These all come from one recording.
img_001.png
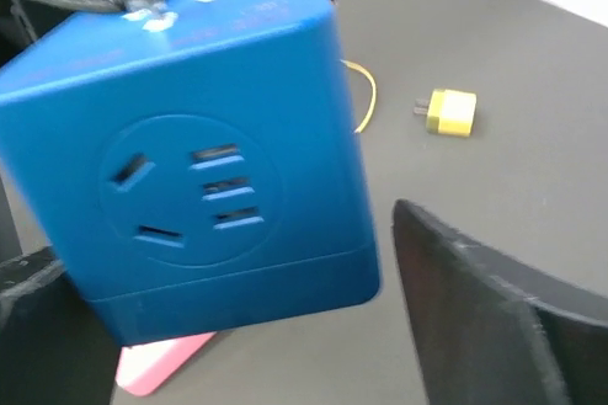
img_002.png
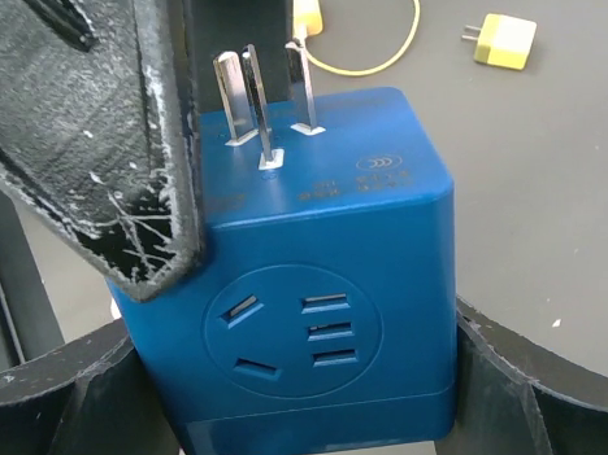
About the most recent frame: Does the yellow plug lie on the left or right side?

right

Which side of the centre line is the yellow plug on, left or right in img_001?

right

